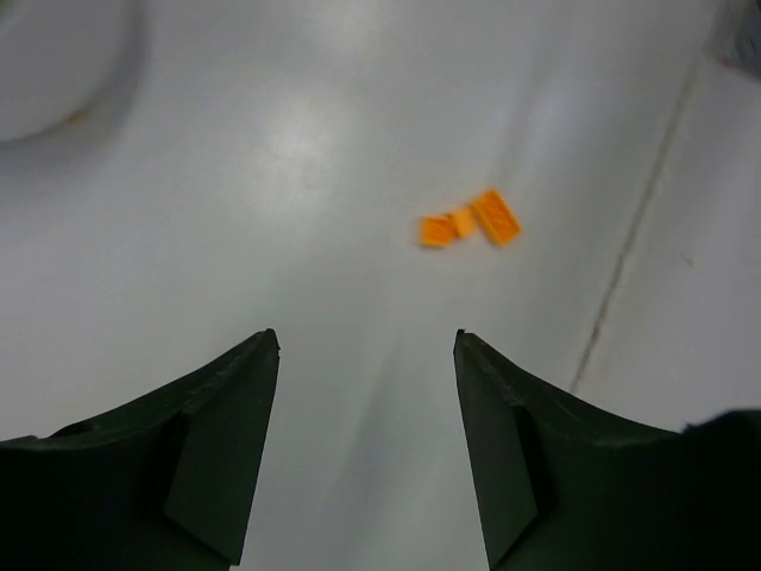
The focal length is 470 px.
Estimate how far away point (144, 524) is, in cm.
6.9
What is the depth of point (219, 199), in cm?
25.1
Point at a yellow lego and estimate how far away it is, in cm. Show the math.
Position in the image: (495, 217)
Edge pixels: (482, 195), (510, 241)
Apparent span = √((510 - 482)² + (241 - 195)²) = 54 px
Physical span ≈ 3.2 cm
Distance from the camera = focal length × physical span / apparent span = 470 × 3.2 / 54 = 27.9 cm
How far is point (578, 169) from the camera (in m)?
0.28
